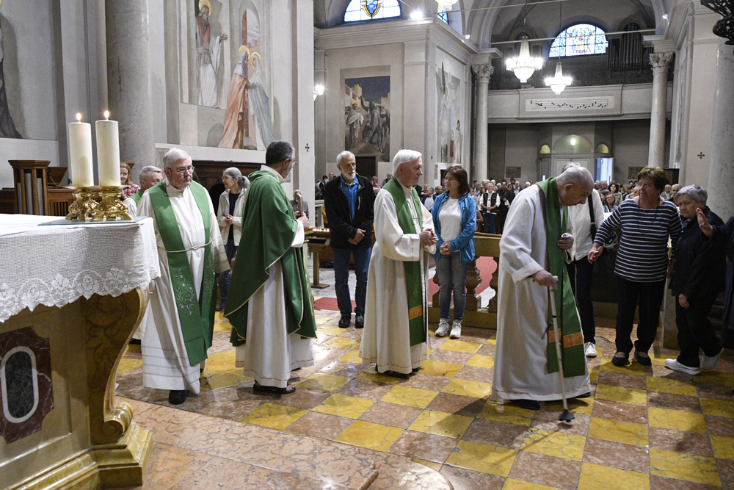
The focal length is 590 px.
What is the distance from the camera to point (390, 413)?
3.75 metres

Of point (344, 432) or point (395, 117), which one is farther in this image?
point (395, 117)

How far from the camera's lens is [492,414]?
3.75 m

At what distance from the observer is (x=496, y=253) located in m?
5.86

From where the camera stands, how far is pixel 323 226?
38.5 ft

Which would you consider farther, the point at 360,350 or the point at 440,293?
the point at 440,293

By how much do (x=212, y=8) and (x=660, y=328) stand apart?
7831 millimetres

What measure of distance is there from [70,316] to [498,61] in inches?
994

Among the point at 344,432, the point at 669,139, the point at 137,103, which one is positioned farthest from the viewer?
the point at 669,139

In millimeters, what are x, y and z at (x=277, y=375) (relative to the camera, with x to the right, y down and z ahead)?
(-609, 887, 4031)

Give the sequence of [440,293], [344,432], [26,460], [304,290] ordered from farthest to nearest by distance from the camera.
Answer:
[440,293] → [304,290] → [344,432] → [26,460]

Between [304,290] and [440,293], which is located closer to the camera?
[304,290]

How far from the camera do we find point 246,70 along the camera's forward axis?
10.2m

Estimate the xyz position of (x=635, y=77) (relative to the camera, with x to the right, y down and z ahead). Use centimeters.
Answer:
(1053, -657, 2319)

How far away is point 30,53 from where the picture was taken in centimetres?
687

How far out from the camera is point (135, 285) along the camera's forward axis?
2.20m

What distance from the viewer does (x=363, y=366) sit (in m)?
4.73

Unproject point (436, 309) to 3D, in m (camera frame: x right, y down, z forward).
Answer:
(0.71, 0.66, 6.08)

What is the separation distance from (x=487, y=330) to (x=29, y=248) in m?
4.62

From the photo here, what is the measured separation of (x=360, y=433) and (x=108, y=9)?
6.03 m

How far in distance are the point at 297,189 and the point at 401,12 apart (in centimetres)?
906

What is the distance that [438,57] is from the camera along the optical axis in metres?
18.9

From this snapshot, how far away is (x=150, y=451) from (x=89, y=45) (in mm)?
6424
